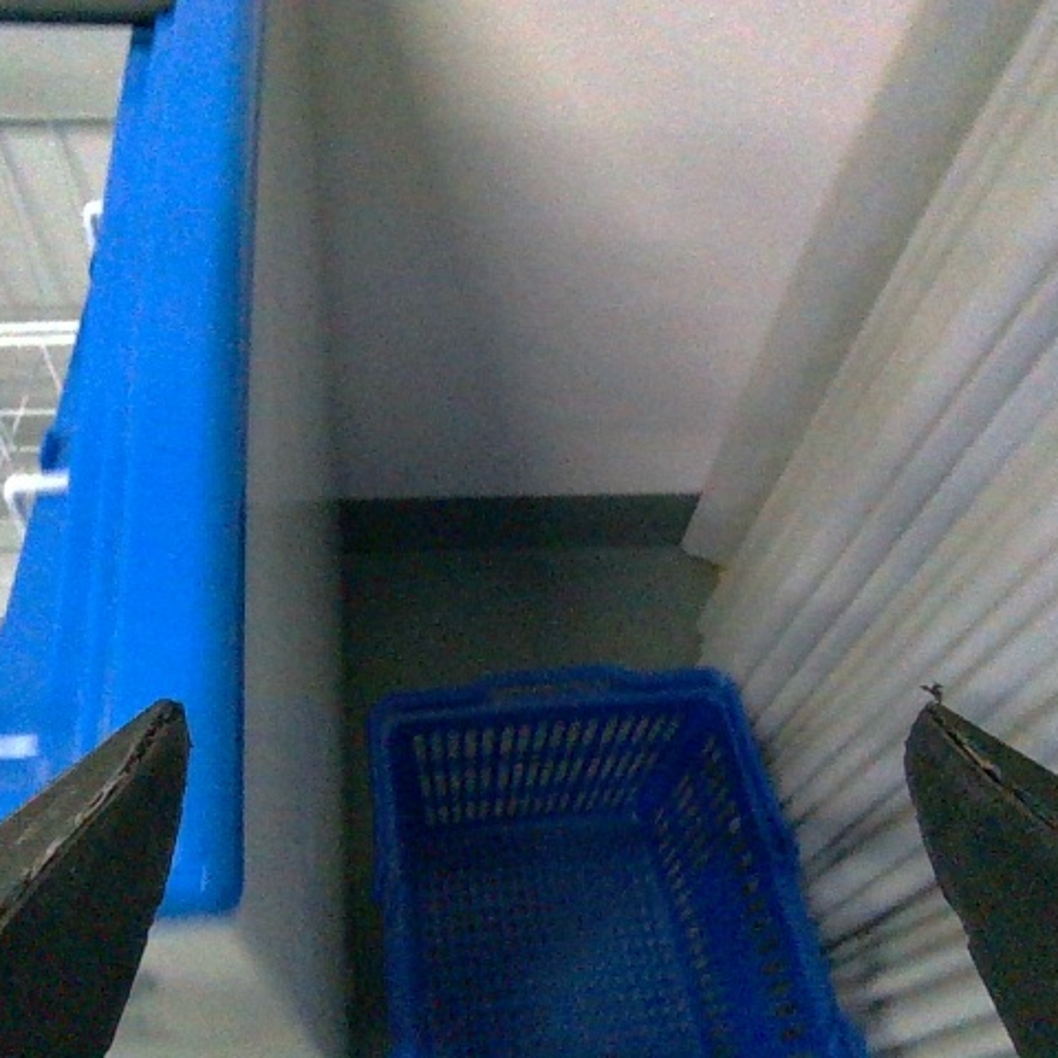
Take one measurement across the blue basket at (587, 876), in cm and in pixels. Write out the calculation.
Actual size ≈ 31.1 cm
Edges: (375, 862), (796, 862)
Size in the image = 796 - 375 = 421 px
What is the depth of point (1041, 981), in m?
0.08
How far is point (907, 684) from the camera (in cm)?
58.9
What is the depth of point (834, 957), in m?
0.69
